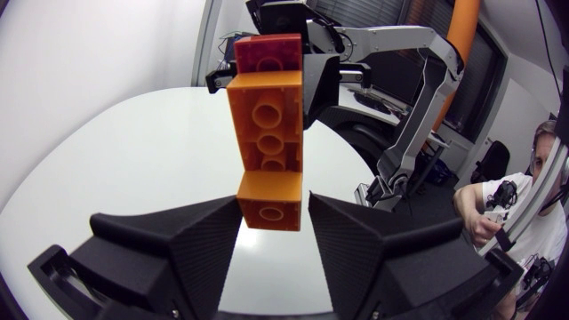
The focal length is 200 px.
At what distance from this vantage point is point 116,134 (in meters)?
0.462

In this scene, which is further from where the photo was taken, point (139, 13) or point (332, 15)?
point (332, 15)

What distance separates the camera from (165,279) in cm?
4.6

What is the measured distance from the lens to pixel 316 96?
5.42 inches

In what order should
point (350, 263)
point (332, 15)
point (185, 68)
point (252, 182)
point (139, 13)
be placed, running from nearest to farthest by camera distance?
1. point (350, 263)
2. point (252, 182)
3. point (139, 13)
4. point (185, 68)
5. point (332, 15)

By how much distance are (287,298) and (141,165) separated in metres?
0.419

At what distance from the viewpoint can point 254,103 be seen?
0.283 feet

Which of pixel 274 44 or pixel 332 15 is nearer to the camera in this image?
pixel 274 44

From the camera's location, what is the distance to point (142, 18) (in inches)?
22.02

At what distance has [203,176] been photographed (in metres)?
0.443

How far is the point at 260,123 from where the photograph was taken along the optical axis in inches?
3.47

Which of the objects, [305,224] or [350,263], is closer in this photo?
[350,263]

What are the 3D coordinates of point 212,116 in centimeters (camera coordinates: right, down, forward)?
(-22.2, -10.1, 68.4)

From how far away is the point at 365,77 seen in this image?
173mm

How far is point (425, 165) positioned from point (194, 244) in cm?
214.2

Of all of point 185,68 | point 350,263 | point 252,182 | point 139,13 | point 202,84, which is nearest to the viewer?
point 350,263

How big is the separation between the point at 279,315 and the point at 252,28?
2.130m

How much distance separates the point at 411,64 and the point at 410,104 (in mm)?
766

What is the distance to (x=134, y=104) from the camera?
620mm

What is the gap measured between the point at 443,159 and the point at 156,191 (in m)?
3.394

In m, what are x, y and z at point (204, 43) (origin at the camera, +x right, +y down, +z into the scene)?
(-0.315, -0.450, 0.777)

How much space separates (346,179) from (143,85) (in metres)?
0.923

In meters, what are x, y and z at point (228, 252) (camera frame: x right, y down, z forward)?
(-0.027, 0.062, 0.103)
